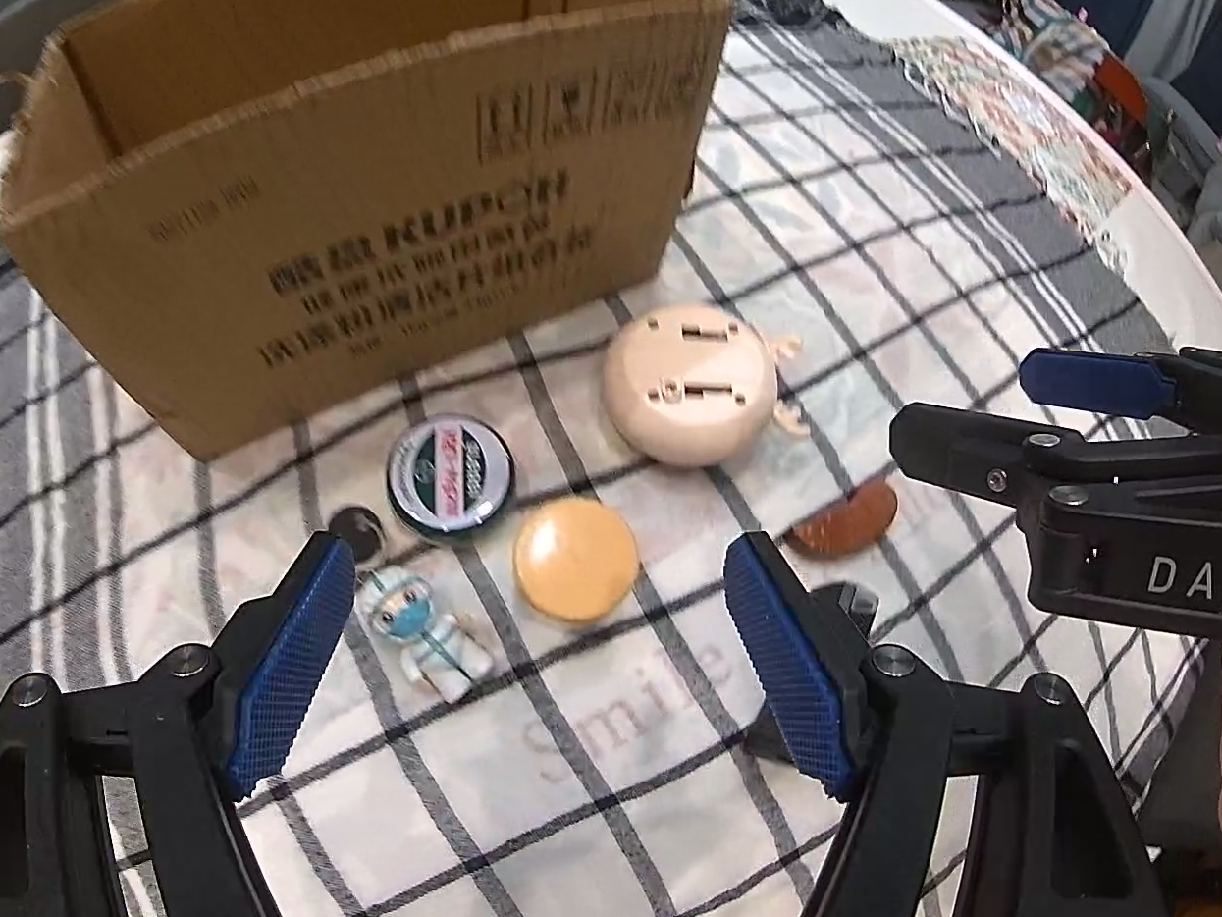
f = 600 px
- To move the brown cardboard box printed KUPOH farther from the middle of the picture, which way would it have to go, left or right?
- Left.
- In the camera image, which way should you not move to go from the glossy amber round lid toward the brown cardboard box printed KUPOH, right or left?
- Right.
- If this image loads line by line from the bottom up, which of the brown cardboard box printed KUPOH or the glossy amber round lid appears on screen first?
- The glossy amber round lid.
- Sorting by position in the frame with the highest in the image listed first, which of the brown cardboard box printed KUPOH or the glossy amber round lid comes first?
- The brown cardboard box printed KUPOH.
